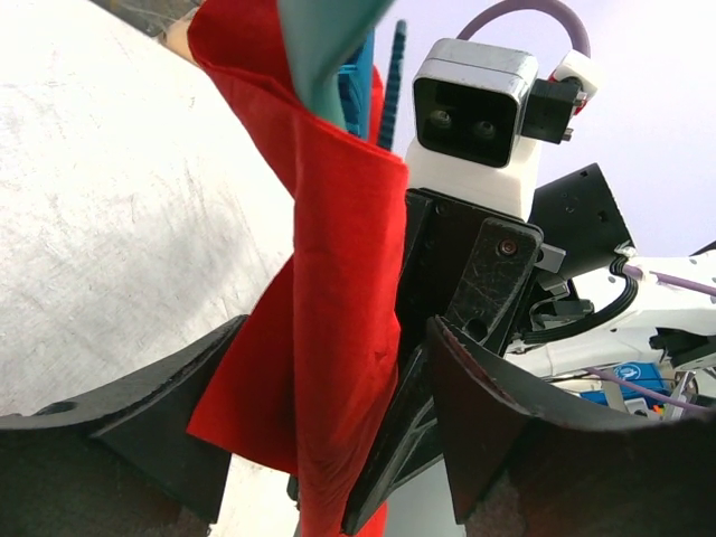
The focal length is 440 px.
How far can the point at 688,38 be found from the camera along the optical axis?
1.845 feet

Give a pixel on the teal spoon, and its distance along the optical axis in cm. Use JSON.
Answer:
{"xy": [324, 45], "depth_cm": 5.3}

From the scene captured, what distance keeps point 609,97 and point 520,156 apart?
56.2 cm

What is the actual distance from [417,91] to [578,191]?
0.379 ft

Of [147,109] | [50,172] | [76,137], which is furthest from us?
[147,109]

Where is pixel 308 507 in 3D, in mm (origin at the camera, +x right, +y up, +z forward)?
(-13, -65, 121)

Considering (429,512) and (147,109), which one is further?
(429,512)

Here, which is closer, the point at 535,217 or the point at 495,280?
the point at 495,280

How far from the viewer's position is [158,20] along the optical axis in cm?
41.7

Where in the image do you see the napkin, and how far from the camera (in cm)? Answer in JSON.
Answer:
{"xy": [336, 280], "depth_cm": 7.6}

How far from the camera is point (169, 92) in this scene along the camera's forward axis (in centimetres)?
43.2

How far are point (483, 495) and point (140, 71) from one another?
45.5cm

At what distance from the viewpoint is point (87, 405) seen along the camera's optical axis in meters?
0.074

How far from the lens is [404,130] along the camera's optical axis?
2.305 ft

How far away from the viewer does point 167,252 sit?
0.363 metres

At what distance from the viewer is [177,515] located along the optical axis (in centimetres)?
8.7

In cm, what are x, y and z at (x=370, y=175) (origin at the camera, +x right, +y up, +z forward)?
(0.2, 1.4, 6.5)

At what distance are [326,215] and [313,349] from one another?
0.099 ft

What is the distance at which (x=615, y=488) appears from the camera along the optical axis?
0.157ft
